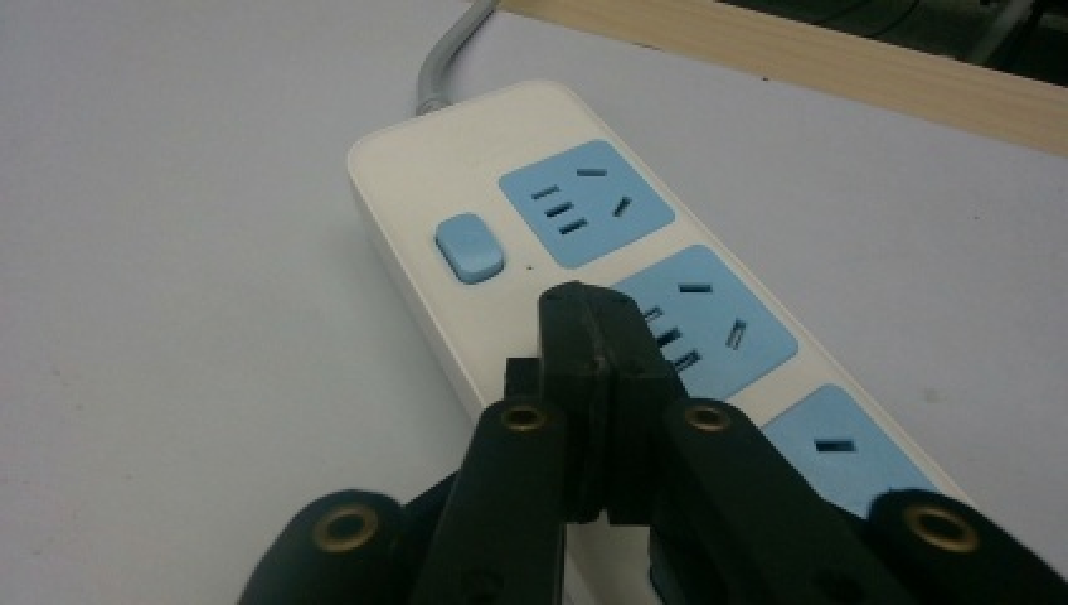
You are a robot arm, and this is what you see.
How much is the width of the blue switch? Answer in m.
0.011 meters, roughly.
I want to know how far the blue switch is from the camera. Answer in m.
0.126 meters from the camera.
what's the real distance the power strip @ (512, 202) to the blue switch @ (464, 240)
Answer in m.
~0.018 meters
